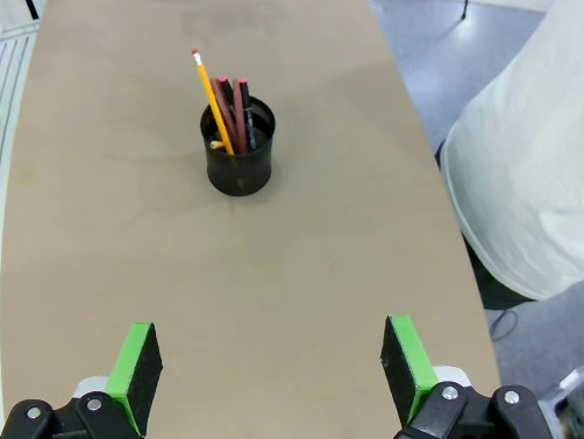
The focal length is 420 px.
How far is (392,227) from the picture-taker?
52.6cm

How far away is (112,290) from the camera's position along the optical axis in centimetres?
46.0

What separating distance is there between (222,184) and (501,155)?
37.3 cm

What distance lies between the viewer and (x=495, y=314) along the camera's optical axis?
4.772 feet

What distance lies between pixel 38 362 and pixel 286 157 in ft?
1.327

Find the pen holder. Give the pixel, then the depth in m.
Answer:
(237, 158), 0.448 m

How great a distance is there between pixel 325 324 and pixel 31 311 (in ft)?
1.154

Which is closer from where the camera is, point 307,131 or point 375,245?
point 375,245

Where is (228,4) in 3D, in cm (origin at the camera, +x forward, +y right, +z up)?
(66.4, -10.6, 37.3)

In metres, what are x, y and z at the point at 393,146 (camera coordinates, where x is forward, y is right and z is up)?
(0.575, 0.143, 0.101)

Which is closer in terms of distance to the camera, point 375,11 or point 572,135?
point 572,135

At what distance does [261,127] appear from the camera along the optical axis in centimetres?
48.5

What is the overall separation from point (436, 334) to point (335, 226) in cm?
18.2

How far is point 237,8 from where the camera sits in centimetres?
66.0

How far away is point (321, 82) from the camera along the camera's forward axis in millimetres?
608

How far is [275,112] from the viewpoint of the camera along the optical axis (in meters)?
0.578

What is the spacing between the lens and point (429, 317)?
484 mm

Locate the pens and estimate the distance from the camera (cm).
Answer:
(230, 112), 46.8 cm

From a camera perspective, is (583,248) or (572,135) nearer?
(572,135)
